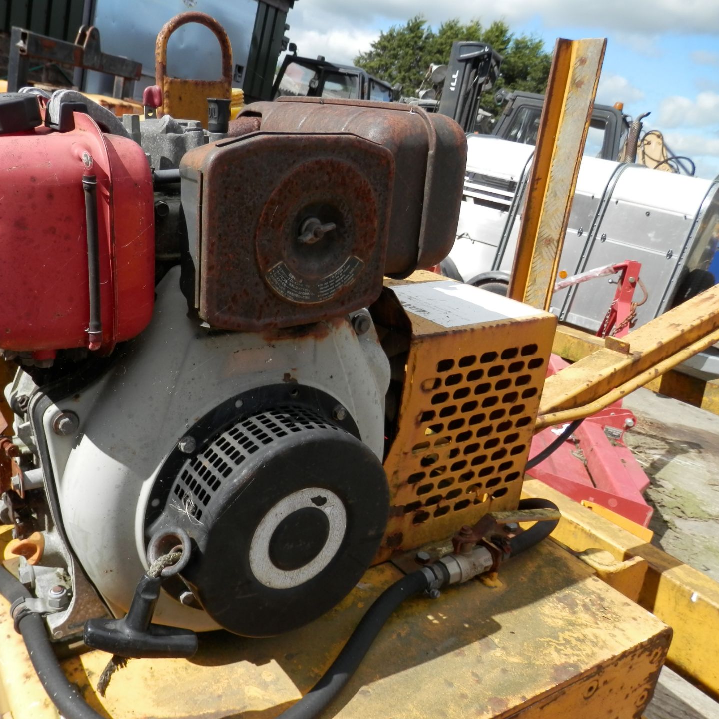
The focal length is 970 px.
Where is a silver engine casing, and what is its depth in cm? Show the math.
Location: (165, 414)
Endpoints: (47, 532), (363, 311)
Size in pixels = √((363 − 47)² + (532 − 311)²) = 386 px
Physical size ≈ 33.6 cm
Distance = focal length × physical size / size in pixels = 970 × 33.6 / 386 = 84.4 cm
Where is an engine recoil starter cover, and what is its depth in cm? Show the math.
Location: (278, 520)
Endpoints: (216, 621), (335, 424)
Size in pixels = √((335 − 216)² + (621 − 424)²) = 230 px
Physical size ≈ 19.4 cm
Distance = focal length × physical size / size in pixels = 970 × 19.4 / 230 = 81.8 cm
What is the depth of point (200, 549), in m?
0.783
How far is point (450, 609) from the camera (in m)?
1.005
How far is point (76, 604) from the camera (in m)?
0.882
